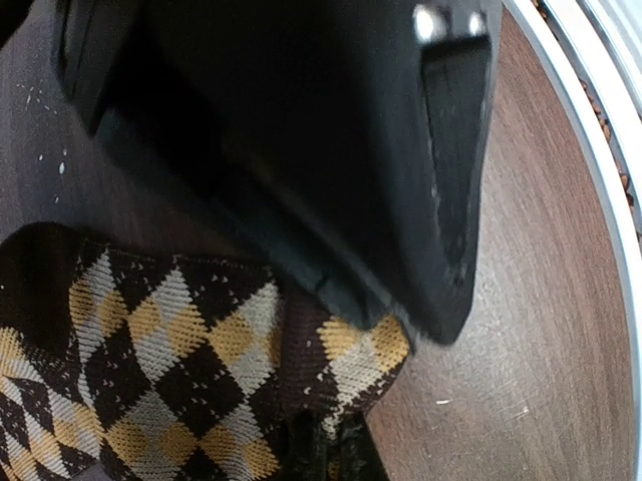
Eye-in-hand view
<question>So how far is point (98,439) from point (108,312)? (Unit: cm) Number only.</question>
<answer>5.1</answer>
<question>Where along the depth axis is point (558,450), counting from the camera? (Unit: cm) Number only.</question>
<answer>9.7</answer>
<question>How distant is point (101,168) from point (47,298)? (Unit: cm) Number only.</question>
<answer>5.2</answer>
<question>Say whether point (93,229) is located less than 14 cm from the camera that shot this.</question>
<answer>yes</answer>
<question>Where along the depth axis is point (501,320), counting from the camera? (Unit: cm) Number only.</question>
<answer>9.8</answer>
